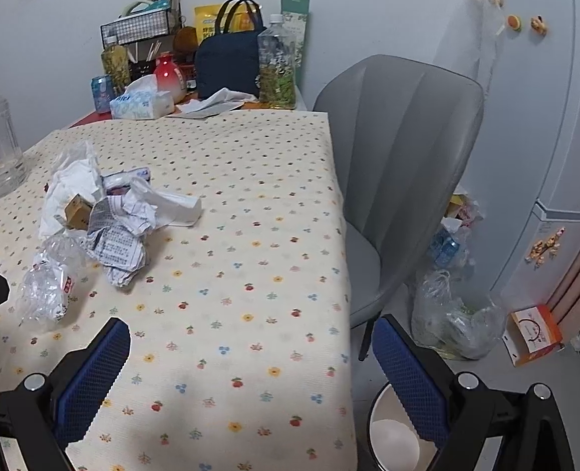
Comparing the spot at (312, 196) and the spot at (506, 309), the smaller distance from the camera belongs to the spot at (312, 196).
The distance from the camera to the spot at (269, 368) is 196 millimetres.
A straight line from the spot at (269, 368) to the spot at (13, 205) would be 463 millimetres long.
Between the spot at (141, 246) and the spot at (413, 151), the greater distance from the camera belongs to the spot at (413, 151).
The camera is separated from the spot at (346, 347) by 220 millimetres.
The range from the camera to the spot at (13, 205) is 335 millimetres.
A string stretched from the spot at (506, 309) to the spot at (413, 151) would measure 849 millimetres.
